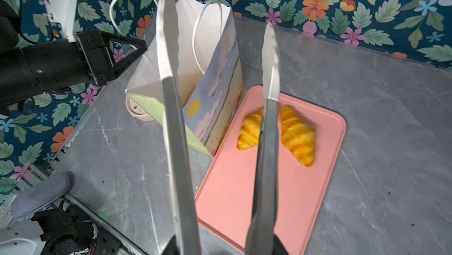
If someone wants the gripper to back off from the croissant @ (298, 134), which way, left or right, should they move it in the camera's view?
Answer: left
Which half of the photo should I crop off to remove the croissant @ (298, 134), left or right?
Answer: right
